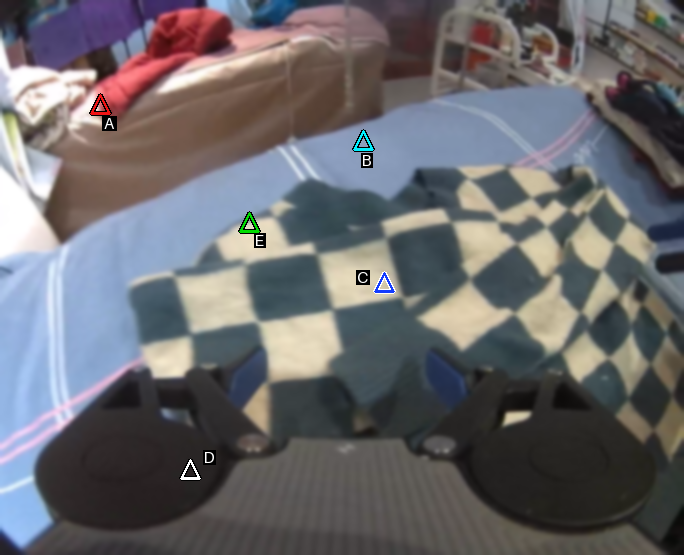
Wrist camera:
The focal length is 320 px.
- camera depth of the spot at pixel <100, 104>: 59.6 cm.
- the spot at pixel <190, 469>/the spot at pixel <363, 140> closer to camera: The spot at pixel <190, 469>.
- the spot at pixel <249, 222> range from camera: 25.2 cm.
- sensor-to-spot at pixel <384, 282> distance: 21.6 cm.
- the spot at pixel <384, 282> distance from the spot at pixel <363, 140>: 21.6 cm.
